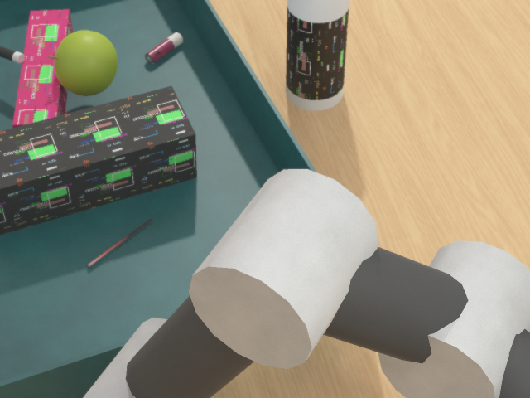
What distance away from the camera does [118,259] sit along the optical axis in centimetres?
101.3

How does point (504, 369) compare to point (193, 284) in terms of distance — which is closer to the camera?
point (193, 284)

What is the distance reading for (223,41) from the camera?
115.3 centimetres

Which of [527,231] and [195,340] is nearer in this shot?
[195,340]

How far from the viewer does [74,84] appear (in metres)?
1.107

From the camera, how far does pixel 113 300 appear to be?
979 millimetres

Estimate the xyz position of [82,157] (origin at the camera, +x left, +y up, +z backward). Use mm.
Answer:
(174, 39, -1013)

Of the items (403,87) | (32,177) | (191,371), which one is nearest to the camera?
(191,371)

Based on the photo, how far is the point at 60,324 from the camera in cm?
96.1

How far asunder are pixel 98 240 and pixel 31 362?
149 millimetres

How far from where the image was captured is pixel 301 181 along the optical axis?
573mm

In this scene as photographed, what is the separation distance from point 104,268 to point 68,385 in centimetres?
16.5

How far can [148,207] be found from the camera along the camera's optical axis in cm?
105.9

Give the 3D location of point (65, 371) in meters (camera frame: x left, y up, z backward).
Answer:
(0.160, -0.137, -0.850)

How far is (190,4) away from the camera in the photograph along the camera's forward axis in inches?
48.90

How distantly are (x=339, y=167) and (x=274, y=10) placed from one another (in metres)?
0.276

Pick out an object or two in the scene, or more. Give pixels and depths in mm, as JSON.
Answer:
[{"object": "box", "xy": [40, 69], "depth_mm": 1147}]

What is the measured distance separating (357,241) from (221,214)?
1.622ft
